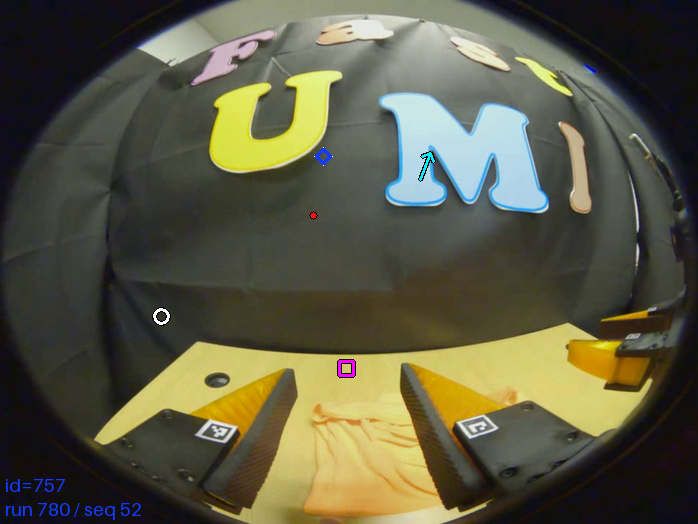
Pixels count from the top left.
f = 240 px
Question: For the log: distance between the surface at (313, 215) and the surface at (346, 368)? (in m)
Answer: I'd say 0.364 meters.

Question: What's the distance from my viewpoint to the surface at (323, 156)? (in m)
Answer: Approximately 0.442 meters.

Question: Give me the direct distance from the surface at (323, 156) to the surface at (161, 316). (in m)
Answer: About 0.677 meters, straight-line.

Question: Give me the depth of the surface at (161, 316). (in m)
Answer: About 0.514 meters.

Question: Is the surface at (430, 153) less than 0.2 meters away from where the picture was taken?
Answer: No.

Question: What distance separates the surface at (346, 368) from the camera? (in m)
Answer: 0.438 meters or so.

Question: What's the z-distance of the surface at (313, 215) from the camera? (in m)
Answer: Looks like 0.459 meters.

